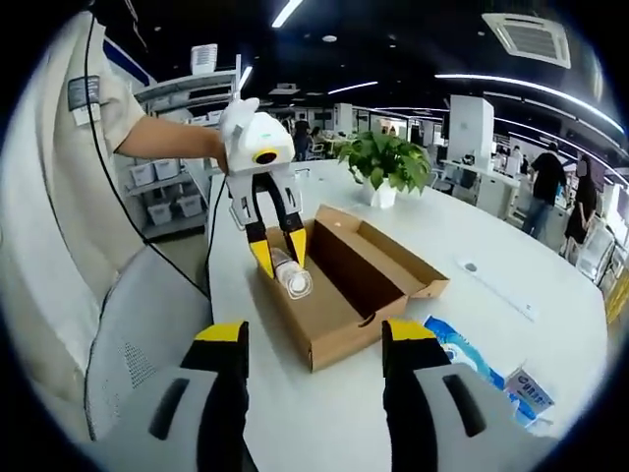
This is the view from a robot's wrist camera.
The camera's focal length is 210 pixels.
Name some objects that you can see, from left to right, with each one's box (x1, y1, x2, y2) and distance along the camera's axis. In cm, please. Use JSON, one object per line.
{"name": "metal shelving rack", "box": [124, 55, 241, 240], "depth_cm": 111.7}
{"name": "white plastic bin", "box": [147, 203, 172, 225], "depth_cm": 205.9}
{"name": "white plastic bin", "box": [154, 159, 180, 180], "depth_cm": 178.8}
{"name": "white plastic bin", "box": [178, 195, 202, 217], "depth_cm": 223.9}
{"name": "brown cardboard box", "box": [259, 206, 449, 371], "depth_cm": 35.2}
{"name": "gray mesh chair", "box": [306, 143, 325, 160], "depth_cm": 540.2}
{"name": "green potted plant", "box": [336, 132, 430, 207], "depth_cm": 67.4}
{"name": "blue plastic package", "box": [424, 316, 537, 427], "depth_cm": 21.5}
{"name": "gray mesh chair", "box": [429, 168, 454, 195], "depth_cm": 290.7}

